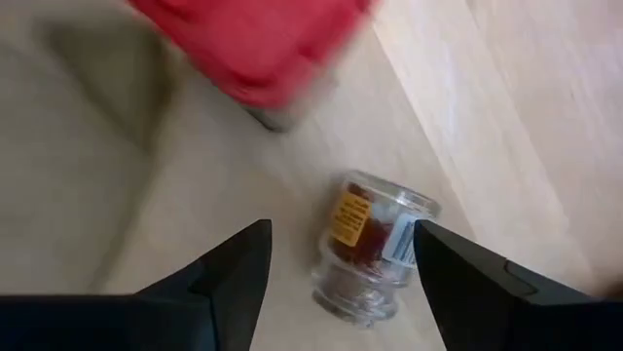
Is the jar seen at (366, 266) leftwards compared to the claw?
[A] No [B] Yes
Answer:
A
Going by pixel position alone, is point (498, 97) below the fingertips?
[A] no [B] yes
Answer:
A
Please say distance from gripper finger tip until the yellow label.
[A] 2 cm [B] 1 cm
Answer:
A
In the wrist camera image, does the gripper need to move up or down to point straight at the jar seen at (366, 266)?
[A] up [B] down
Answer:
B
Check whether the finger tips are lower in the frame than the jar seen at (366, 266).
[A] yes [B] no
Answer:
B
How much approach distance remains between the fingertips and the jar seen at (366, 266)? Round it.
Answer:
1 cm
